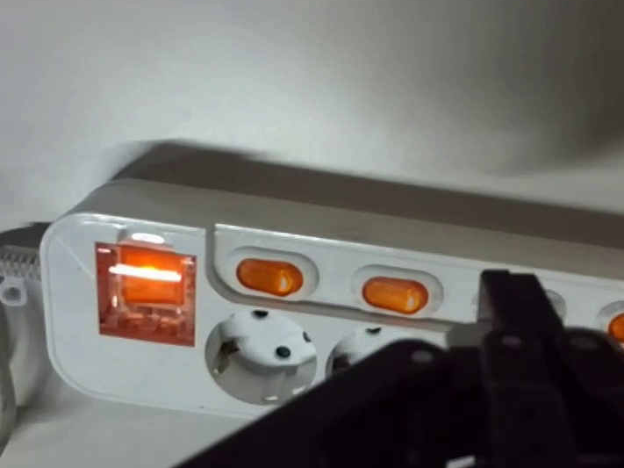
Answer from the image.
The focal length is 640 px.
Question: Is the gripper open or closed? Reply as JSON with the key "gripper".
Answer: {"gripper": "closed"}

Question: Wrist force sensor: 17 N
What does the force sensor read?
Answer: The wrist force sensor reads 17 N.

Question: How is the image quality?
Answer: The image is somewhat soft and grainy, with uneven lighting and strong shadows.

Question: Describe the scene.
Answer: A white power strip with round sockets and orange switches lies on a pale surface. A larger, square orange-red switch at its left end is lit, and a cable leaves from that end. Dark gripper parts cover the lower right of the view.

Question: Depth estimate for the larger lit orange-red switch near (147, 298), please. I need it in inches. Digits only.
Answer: 8.9

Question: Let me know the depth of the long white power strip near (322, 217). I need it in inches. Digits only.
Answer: 9.0

